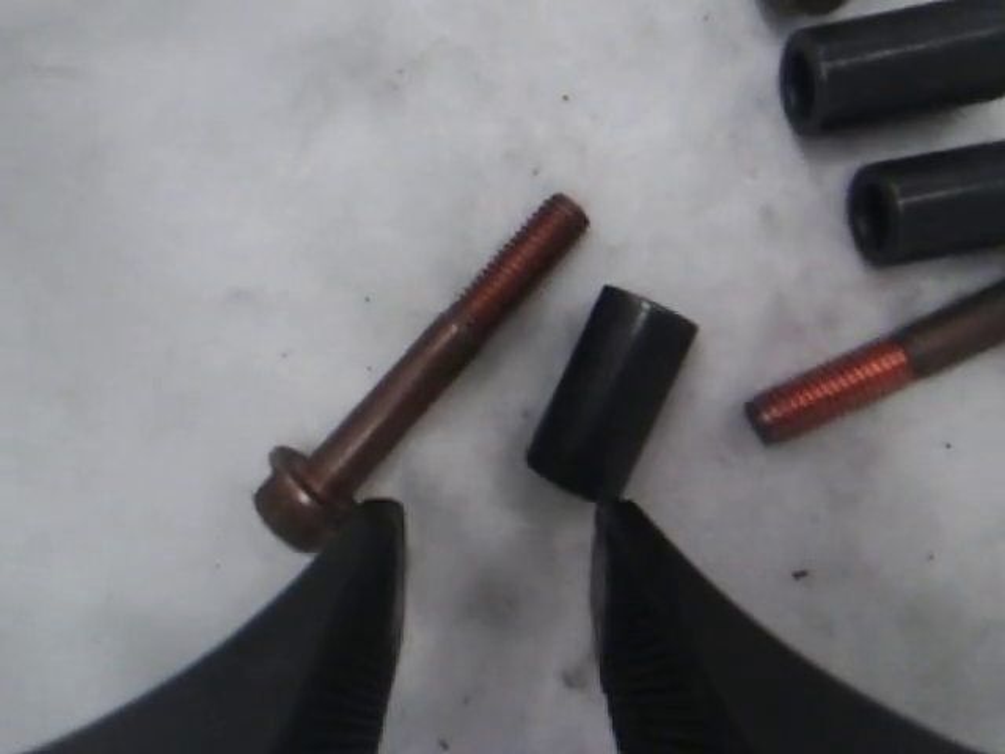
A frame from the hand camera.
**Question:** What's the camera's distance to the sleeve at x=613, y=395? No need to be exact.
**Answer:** About 13 cm

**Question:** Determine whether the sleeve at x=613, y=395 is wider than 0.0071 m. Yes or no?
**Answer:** Yes

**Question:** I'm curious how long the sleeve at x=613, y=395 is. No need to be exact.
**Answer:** About 3 cm

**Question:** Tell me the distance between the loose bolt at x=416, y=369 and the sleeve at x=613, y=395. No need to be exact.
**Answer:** About 3 cm

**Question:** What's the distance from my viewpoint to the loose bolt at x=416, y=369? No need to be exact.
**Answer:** About 13 cm

